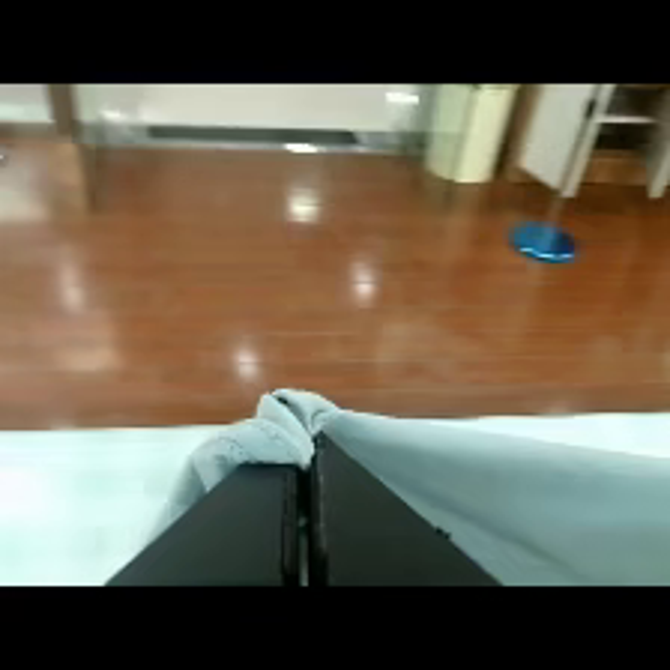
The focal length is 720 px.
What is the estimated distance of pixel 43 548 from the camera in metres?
0.74

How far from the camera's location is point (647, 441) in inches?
36.17

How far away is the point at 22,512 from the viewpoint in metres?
0.78

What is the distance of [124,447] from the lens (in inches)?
33.67

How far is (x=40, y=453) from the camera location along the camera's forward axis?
0.84 metres

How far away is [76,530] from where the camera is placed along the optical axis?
2.502 ft

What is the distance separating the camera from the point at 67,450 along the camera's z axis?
845 mm

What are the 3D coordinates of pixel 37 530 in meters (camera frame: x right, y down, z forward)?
(-0.290, 0.195, 0.760)

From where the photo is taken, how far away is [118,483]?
0.81 m

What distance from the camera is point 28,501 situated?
0.79m

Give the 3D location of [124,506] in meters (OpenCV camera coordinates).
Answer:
(-0.206, 0.176, 0.788)

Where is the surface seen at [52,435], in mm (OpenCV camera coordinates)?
(-311, 106, 861)
